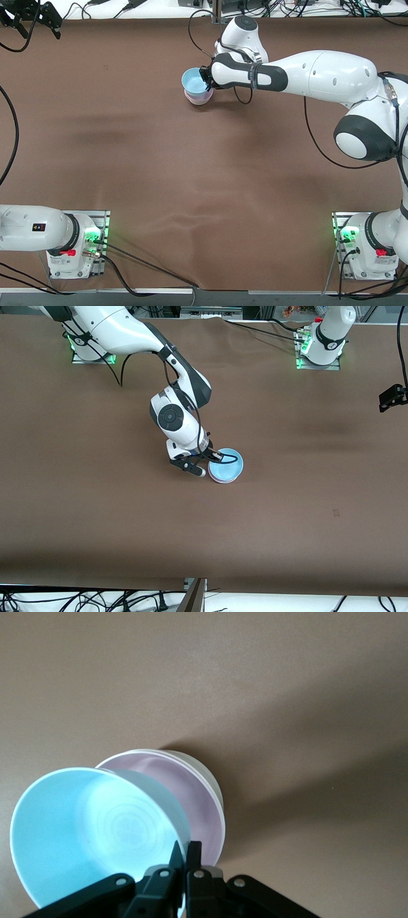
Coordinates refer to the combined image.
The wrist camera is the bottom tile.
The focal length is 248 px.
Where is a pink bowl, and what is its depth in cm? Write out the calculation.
Pixel: (191, 797)
Endpoints: (133, 750), (225, 834)
Size in the image = sqrt((225 - 133)^2 + (834 - 750)^2) = 125 px
Physical size ≈ 11.1 cm
Depth = focal length * physical size / size in the image = 248 * 11.1 / 125 = 22.0 cm
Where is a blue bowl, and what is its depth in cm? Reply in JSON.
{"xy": [89, 835], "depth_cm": 18.9}
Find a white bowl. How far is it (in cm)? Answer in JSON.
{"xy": [207, 774], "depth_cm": 21.4}
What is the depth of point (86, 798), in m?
0.18
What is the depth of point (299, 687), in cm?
18.6
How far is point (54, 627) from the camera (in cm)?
23.2
